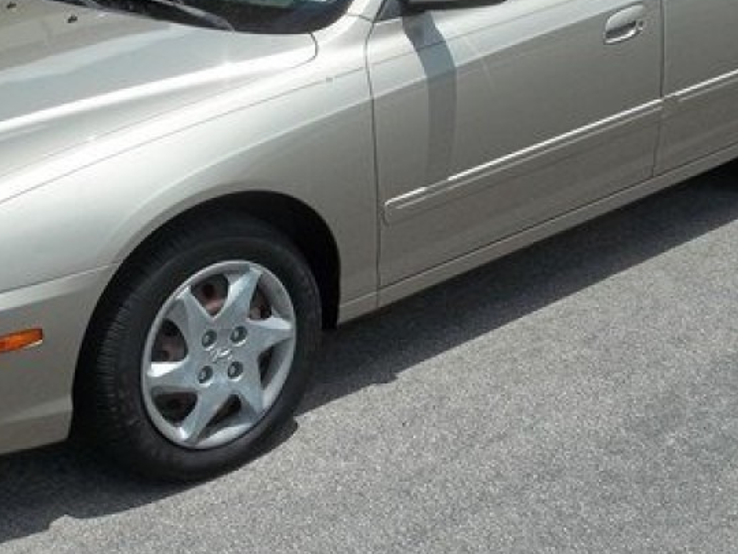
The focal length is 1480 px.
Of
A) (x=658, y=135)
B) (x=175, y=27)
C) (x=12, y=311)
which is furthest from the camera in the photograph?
(x=658, y=135)

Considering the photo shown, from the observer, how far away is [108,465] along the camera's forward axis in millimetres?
3904

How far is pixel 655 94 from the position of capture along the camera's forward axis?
4.81 m

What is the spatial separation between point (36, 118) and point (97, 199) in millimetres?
314

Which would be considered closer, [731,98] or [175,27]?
[175,27]

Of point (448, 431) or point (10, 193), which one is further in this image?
point (448, 431)

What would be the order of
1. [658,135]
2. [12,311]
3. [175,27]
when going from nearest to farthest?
[12,311]
[175,27]
[658,135]

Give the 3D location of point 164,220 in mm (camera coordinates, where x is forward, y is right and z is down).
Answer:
(3549, -493, -136)

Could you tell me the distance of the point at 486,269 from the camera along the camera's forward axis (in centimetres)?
523

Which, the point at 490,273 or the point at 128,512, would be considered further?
the point at 490,273

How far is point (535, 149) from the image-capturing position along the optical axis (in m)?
4.46

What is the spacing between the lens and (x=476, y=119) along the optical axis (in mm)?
4246

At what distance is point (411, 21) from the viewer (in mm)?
4094

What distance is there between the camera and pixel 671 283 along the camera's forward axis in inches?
202

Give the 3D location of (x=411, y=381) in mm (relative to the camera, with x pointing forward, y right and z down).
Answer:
(4431, 124, 308)

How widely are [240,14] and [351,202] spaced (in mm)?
625

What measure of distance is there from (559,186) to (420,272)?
60 cm

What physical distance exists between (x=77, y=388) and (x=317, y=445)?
29.9 inches

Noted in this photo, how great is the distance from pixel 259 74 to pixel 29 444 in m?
1.11

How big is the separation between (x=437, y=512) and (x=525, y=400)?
0.67 metres

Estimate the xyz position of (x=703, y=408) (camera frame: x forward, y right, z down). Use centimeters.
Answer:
(425, 93, 37)

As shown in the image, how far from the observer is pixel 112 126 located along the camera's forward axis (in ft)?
11.7

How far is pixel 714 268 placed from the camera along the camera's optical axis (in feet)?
17.2
